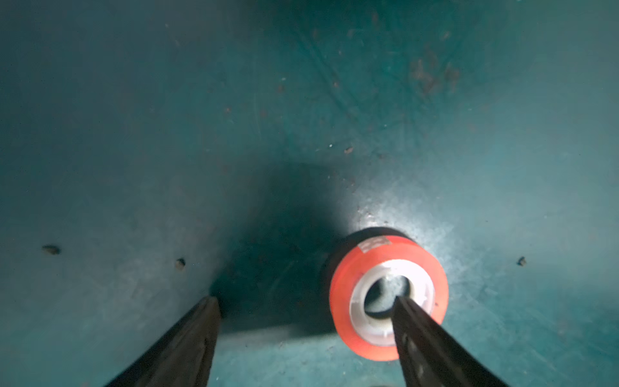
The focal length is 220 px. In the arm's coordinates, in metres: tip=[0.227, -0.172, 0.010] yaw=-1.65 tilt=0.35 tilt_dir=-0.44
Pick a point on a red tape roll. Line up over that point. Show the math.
Red tape roll: pixel (341, 292)
Spot straight below the gripper: (306, 307)
Gap right in the picture ≈ 0.014 m
Gap up in the picture ≈ 0.010 m
Picture right, in the arm's axes = (cos(yaw), sin(yaw)) = (cos(-1.65), sin(-1.65)) = (-0.079, -0.997)
Picture up, in the arm's axes = (-sin(yaw), cos(yaw)) = (0.997, -0.079)
Move = gap right * picture right + gap up * picture up = 0.014 * (-0.079, -0.997) + 0.010 * (0.997, -0.079) = (0.009, -0.015) m
New position = tip + move = (0.227, -0.172) + (0.009, -0.015) = (0.236, -0.187) m
Length of the move = sqrt(0.009^2 + (-0.015)^2) = 0.017 m
Lined up to begin with (within 0.02 m)? 0.017 < 0.02, so yes
